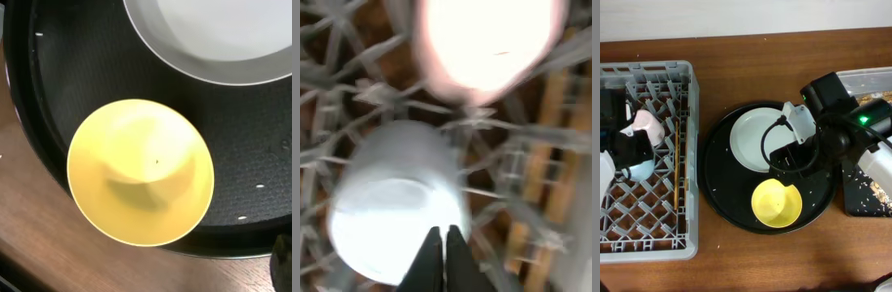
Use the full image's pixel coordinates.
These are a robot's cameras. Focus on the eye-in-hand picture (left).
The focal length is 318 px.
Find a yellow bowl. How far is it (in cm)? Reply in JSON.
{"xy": [141, 173], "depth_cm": 29.7}
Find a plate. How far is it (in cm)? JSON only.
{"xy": [253, 12], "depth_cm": 24.9}
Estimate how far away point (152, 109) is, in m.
0.249
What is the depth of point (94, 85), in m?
0.302
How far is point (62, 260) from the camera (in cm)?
34.5
